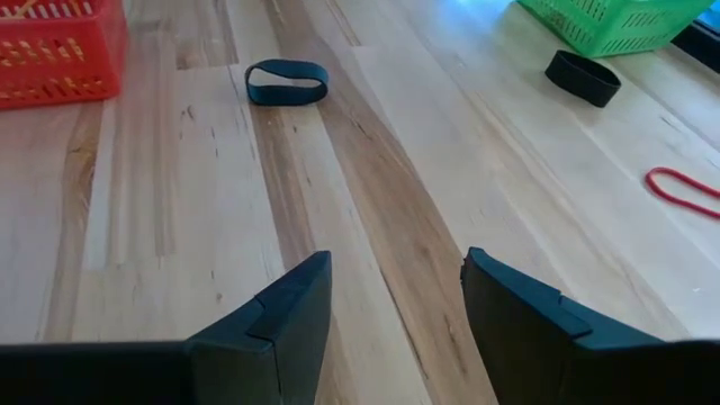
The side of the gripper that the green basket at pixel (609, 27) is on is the right.
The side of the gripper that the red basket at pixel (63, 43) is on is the left.
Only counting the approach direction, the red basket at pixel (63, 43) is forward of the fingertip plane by 12 centimeters.
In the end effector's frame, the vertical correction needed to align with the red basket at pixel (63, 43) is 7 centimeters up.
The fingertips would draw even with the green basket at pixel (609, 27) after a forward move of 23 centimeters.
